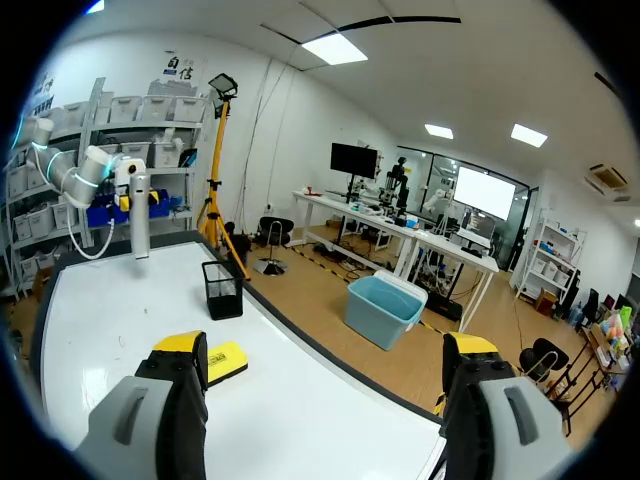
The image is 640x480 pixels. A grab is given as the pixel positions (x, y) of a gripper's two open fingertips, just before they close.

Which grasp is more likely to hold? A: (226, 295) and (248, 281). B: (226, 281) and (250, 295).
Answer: B

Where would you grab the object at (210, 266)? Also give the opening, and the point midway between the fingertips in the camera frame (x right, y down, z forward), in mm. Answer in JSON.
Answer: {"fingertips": [[200, 284], [244, 283]], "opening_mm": 90, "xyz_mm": [-199, 77, 372]}

